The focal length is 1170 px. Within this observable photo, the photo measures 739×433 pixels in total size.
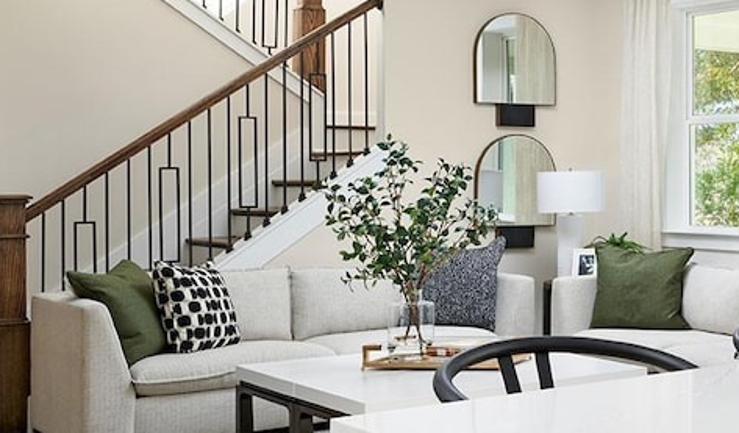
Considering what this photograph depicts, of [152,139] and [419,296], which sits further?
[152,139]

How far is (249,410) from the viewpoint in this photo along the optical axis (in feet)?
15.3

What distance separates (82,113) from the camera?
264 inches

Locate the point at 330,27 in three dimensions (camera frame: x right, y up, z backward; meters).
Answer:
(-0.21, 1.04, -6.45)

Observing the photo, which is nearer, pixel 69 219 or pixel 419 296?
pixel 419 296

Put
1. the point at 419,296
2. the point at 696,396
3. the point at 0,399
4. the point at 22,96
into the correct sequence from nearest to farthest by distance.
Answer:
the point at 696,396
the point at 419,296
the point at 0,399
the point at 22,96

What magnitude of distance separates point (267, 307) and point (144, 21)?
2.12 meters

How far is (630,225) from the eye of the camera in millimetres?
6952

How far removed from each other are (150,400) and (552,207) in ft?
8.47

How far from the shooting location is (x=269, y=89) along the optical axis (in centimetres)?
741

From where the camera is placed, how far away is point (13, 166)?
645 cm

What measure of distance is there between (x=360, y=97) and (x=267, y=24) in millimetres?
806

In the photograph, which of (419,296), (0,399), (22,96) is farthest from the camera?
(22,96)

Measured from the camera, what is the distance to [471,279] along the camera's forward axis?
238 inches

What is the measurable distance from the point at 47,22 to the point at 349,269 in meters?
2.17

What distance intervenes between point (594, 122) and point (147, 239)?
2.84 m

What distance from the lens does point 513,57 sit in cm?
707

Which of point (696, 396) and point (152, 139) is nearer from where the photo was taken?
point (696, 396)

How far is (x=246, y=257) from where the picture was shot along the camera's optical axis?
6.27 meters

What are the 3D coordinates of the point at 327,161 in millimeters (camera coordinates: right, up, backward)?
(-261, 339, -7276)

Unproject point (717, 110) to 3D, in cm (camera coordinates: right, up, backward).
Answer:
(202, 62, -672)

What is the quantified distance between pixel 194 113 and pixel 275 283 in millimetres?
968

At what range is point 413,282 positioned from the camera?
448 cm
